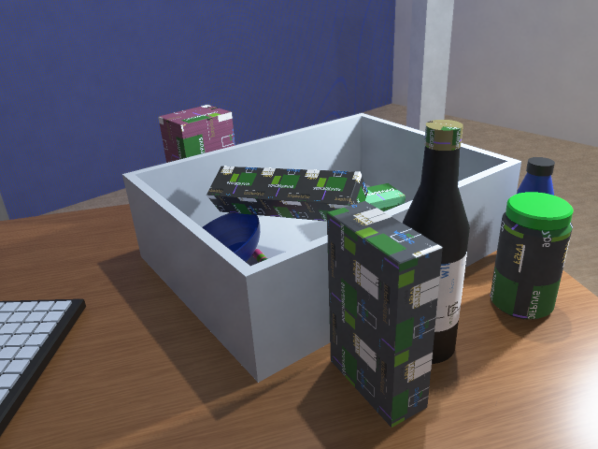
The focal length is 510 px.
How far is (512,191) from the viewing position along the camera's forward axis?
25.42 inches

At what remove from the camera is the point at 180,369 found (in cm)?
51.1

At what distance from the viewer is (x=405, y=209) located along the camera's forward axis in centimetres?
53.0

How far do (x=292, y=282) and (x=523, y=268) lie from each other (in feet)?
0.789

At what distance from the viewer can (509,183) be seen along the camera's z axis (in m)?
0.635

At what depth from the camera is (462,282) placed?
18.36 inches

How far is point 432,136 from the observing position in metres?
0.411

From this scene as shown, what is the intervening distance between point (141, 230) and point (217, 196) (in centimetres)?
10.6

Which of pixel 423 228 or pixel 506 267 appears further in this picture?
pixel 506 267

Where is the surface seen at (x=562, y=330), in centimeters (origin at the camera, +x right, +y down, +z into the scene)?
(27.8, 11.2, 52.8)

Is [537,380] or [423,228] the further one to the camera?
[537,380]

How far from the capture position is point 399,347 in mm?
394

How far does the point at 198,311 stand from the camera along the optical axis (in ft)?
1.879

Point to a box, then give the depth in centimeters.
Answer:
(285,192), 61.0 centimeters

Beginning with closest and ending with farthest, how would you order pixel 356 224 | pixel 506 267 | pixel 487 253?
pixel 356 224, pixel 506 267, pixel 487 253

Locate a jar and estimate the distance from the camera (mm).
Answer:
(531, 254), 505 mm

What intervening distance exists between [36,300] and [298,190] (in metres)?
0.325

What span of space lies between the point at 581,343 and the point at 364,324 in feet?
0.822

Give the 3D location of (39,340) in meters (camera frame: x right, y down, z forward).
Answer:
(-0.263, 0.117, 0.538)
